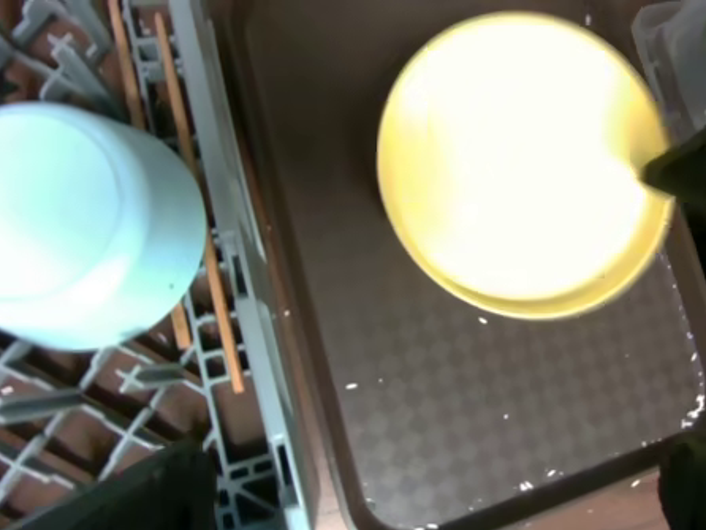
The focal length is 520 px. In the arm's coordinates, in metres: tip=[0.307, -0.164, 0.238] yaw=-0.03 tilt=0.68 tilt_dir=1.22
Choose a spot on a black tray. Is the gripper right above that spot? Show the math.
Black tray: pixel (493, 412)
Where the gripper would land: (332, 406)
Offset right in the picture: about 0.108 m
Offset up in the picture: about -0.004 m
Picture right, in the arm's axes = (cos(yaw), sin(yaw)) = (cos(-0.03), sin(-0.03)) = (1.000, -0.030)
Picture up, in the arm's axes = (-sin(yaw), cos(yaw)) = (0.030, 1.000)
Move = offset right * picture right + offset up * picture up = 0.108 * (1.000, -0.030) + (-0.004) * (0.030, 1.000) = (0.108, -0.007) m
Target = tip + move = (0.307, -0.164) + (0.108, -0.007) = (0.415, -0.171) m
Distance to move = sqrt(0.108^2 + (-0.007)^2) = 0.108 m
Lined up (within 0.02 m)? 0.108 >= 0.02, so no
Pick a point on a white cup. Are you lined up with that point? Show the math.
White cup: pixel (64, 211)
Where the gripper would land: (332, 406)
Offset right in the picture: about -0.124 m
Offset up in the picture: about 0.084 m
Picture right, in the arm's axes = (cos(yaw), sin(yaw)) = (cos(-0.03), sin(-0.03)) = (1.000, -0.030)
Picture up, in the arm's axes = (-sin(yaw), cos(yaw)) = (0.030, 1.000)
Move = offset right * picture right + offset up * picture up = -0.124 * (1.000, -0.030) + 0.084 * (0.030, 1.000) = (-0.121, 0.088) m
Target = tip + move = (0.307, -0.164) + (-0.121, 0.088) = (0.186, -0.076) m
Distance to move = sqrt((-0.121)^2 + 0.088^2) = 0.150 m
Lined up (within 0.02 m)? 0.150 >= 0.02, so no
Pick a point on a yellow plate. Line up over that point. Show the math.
Yellow plate: pixel (520, 135)
Where the gripper would land: (332, 406)
Offset right in the picture: about 0.113 m
Offset up in the picture: about 0.180 m
Picture right, in the arm's axes = (cos(yaw), sin(yaw)) = (cos(-0.03), sin(-0.03)) = (1.000, -0.030)
Picture up, in the arm's axes = (-sin(yaw), cos(yaw)) = (0.030, 1.000)
Move = offset right * picture right + offset up * picture up = 0.113 * (1.000, -0.030) + 0.180 * (0.030, 1.000) = (0.118, 0.177) m
Target = tip + move = (0.307, -0.164) + (0.118, 0.177) = (0.425, 0.013) m
Distance to move = sqrt(0.118^2 + 0.177^2) = 0.213 m
Lined up to begin with (within 0.02 m)? 0.213 >= 0.02, so no
